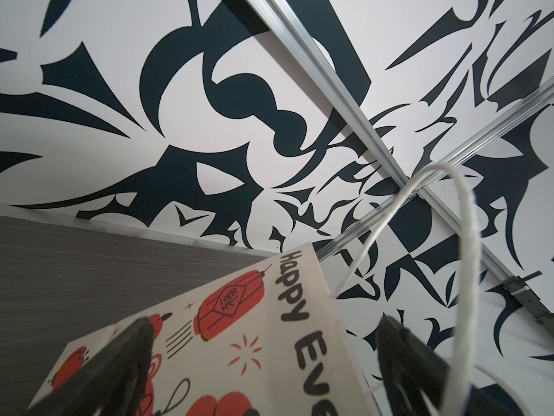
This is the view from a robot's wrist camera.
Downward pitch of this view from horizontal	22°
